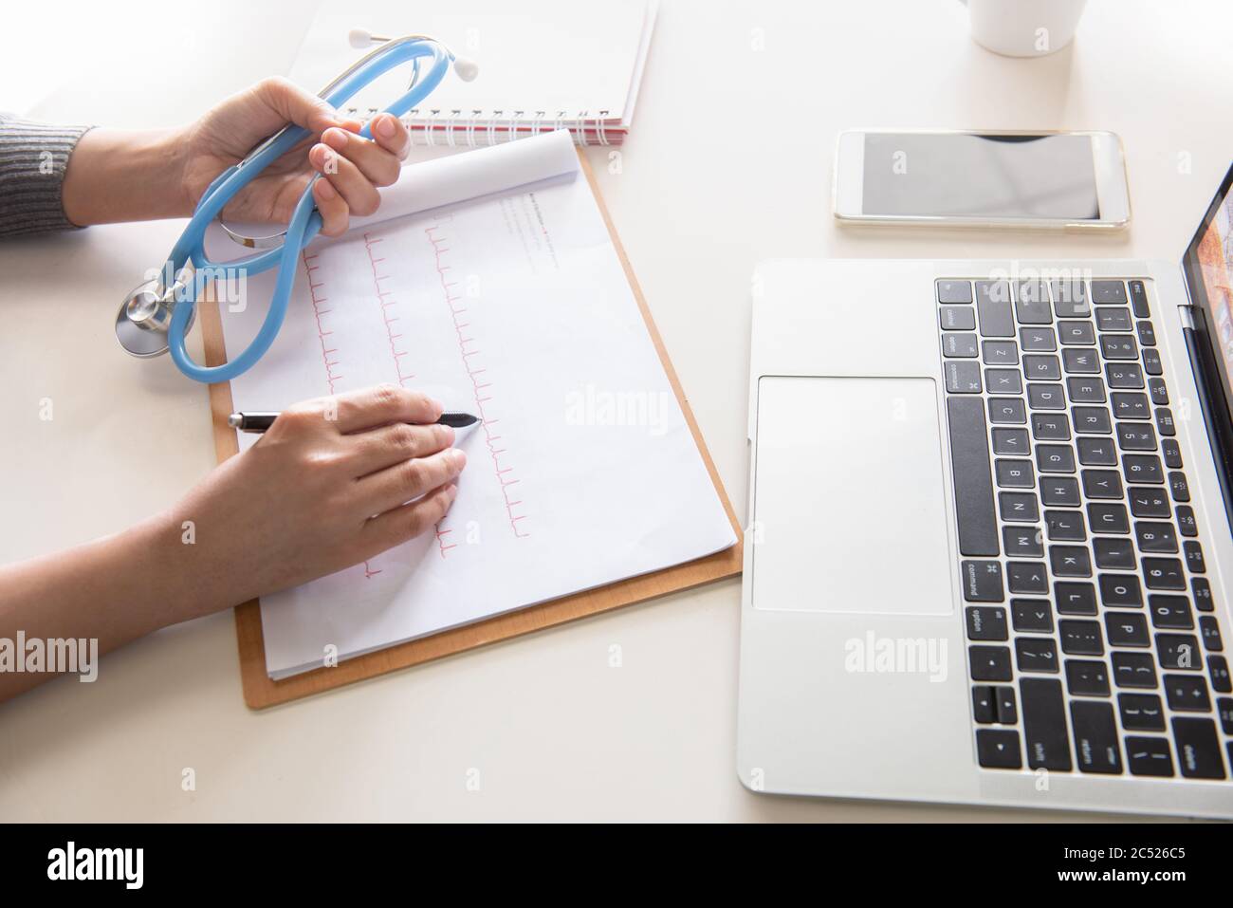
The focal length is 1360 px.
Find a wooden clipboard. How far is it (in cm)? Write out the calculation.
Position in the image: (481, 628)
Edge pixels: (239, 613), (723, 485)
Apparent size = sqrt((723 - 239)^2 + (613 - 485)^2) = 501 px
Physical size: about 23.1 cm
Distance from the camera = focal length * physical size / apparent size = 1360 * 23.1 / 501 = 62.7 cm
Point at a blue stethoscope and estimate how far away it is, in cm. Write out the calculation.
Position in the image: (190, 262)
Edge pixels: (146, 356), (424, 37)
Apparent size = sqrt((424 - 146)^2 + (356 - 37)^2) = 423 px
Physical size: about 22.4 cm
Distance from the camera = focal length * physical size / apparent size = 1360 * 22.4 / 423 = 72.0 cm
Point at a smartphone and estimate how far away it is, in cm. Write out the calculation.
Position in the image: (983, 179)
Edge pixels: (835, 174), (1123, 181)
Apparent size = sqrt((1123 - 835)^2 + (181 - 174)^2) = 288 px
Physical size: about 15.6 cm
Distance from the camera = focal length * physical size / apparent size = 1360 * 15.6 / 288 = 73.7 cm
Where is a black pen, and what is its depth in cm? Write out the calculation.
Position in the image: (269, 419)
Edge pixels: (227, 422), (479, 419)
Apparent size = sqrt((479 - 227)^2 + (422 - 419)^2) = 252 px
Physical size: about 12.4 cm
Distance from the camera = focal length * physical size / apparent size = 1360 * 12.4 / 252 = 66.9 cm
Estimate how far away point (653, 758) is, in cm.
59.6
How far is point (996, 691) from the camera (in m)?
0.583
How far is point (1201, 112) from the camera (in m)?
0.750
